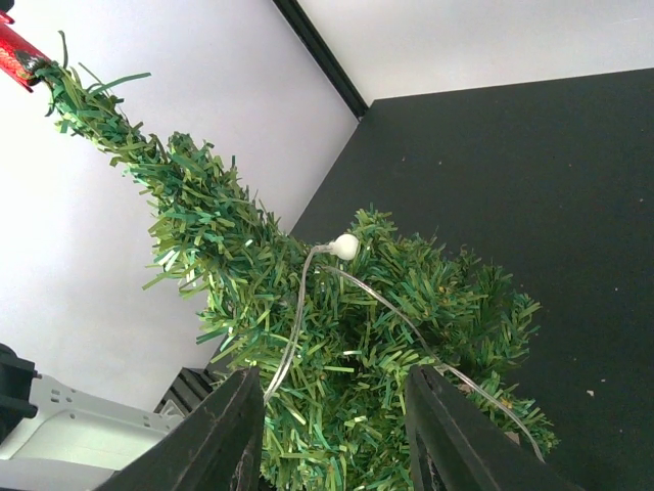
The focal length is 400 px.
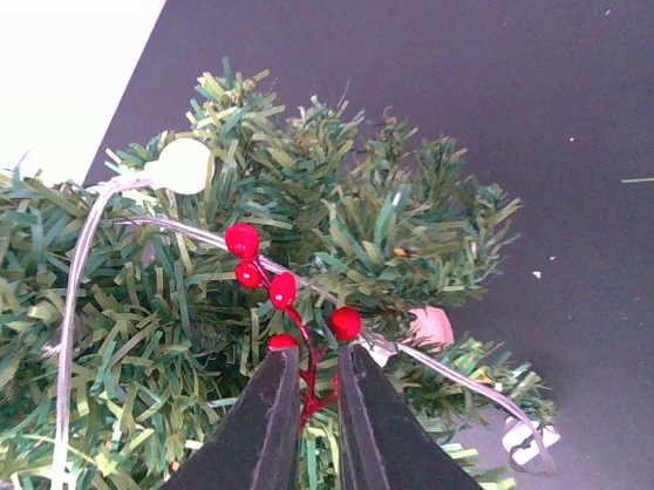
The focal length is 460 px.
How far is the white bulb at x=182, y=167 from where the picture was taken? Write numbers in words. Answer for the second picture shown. five inches
